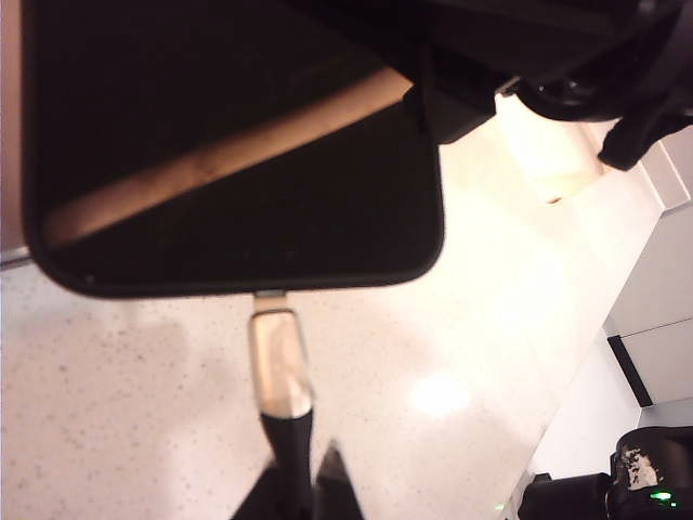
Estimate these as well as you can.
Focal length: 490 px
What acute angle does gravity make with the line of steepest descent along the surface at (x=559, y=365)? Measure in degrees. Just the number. 90
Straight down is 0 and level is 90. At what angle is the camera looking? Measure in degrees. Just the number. 50
